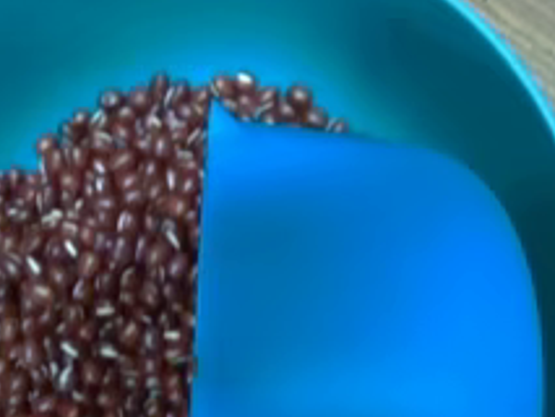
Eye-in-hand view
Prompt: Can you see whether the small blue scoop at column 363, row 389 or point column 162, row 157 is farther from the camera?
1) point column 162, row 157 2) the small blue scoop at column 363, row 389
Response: 1) point column 162, row 157

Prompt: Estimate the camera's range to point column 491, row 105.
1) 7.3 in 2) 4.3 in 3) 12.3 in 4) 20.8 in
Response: 1) 7.3 in

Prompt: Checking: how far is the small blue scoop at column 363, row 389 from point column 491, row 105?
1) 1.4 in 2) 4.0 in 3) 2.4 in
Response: 2) 4.0 in

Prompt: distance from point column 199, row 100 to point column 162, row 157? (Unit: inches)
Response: 0.8 in

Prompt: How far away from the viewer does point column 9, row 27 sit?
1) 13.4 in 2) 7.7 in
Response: 2) 7.7 in

